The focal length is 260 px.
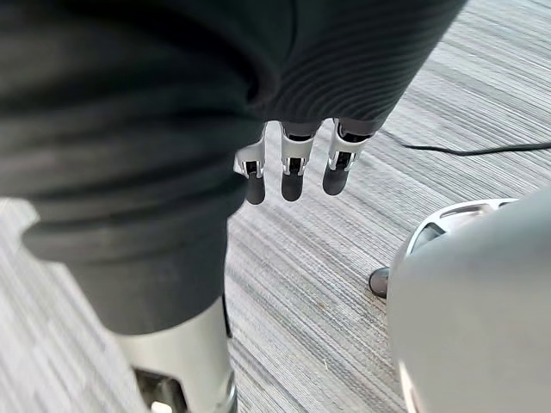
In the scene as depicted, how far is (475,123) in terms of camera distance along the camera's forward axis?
53.9 centimetres

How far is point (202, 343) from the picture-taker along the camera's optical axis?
0.07 m

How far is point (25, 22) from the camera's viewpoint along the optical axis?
0.04 metres

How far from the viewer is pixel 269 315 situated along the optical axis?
0.59 meters

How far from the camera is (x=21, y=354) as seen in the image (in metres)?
0.83

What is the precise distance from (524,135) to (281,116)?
0.67 m

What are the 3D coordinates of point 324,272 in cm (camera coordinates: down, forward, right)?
(12.0, 56.8, 11.9)

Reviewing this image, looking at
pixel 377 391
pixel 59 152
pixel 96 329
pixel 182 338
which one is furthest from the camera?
pixel 96 329

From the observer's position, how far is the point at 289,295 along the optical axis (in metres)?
0.58

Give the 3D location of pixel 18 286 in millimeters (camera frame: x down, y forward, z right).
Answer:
(239, 884, -864)

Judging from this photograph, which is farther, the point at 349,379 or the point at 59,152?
the point at 349,379

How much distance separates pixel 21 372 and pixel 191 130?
121.2 cm

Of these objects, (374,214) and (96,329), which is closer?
(374,214)

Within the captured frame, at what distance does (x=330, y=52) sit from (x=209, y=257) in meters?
0.06

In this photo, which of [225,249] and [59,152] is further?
[225,249]

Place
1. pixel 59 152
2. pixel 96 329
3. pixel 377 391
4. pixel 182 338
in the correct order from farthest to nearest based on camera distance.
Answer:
1. pixel 96 329
2. pixel 377 391
3. pixel 182 338
4. pixel 59 152

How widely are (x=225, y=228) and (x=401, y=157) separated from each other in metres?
0.59

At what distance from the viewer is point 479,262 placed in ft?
0.47

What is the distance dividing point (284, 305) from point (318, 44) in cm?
57.5

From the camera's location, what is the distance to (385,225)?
0.54m

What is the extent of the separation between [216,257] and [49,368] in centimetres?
106.9

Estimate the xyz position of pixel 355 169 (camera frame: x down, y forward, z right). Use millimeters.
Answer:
(-108, 580, 193)

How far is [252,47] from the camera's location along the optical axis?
5.3cm
